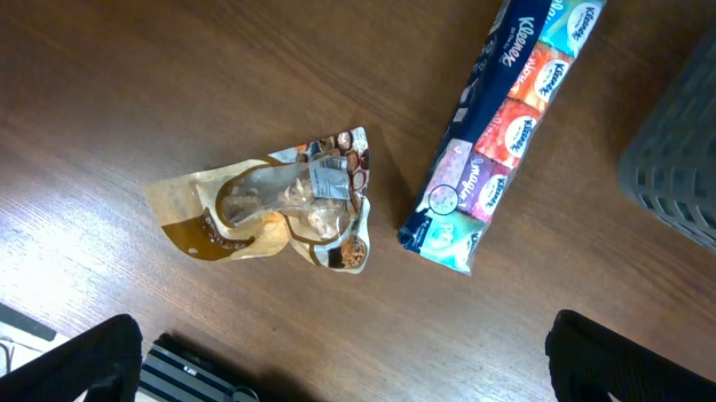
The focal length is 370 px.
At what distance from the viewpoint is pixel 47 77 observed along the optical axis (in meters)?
0.383

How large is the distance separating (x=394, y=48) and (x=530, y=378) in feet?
1.281

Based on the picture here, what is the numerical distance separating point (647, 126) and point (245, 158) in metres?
0.405

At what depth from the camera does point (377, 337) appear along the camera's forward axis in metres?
0.412

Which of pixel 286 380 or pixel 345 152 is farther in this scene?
pixel 286 380

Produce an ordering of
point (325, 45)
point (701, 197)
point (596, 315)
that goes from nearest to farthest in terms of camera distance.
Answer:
point (701, 197) → point (325, 45) → point (596, 315)

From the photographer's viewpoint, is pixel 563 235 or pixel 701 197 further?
pixel 563 235

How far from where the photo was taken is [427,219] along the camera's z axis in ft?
1.089

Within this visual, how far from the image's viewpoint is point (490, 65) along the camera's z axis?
322mm

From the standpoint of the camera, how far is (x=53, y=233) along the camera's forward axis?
15.93 inches

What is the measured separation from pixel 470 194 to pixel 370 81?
15.1 centimetres

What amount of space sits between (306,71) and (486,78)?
174mm

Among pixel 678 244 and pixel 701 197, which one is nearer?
pixel 701 197

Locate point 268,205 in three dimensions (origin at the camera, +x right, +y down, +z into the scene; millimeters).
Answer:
(-86, 4, 358)

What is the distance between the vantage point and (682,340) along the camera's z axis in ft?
1.330

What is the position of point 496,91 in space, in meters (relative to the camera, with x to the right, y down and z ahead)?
(0.119, -0.094, 0.318)

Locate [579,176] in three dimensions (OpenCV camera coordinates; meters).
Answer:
(0.231, -0.025, 0.384)

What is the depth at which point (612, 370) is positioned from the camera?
0.238 feet

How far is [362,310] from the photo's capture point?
408 mm

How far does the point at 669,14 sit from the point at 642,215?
0.202 m

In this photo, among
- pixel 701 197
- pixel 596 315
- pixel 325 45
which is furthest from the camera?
pixel 596 315

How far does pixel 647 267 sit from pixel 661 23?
0.822 ft

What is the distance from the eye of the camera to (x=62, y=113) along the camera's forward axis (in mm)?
388
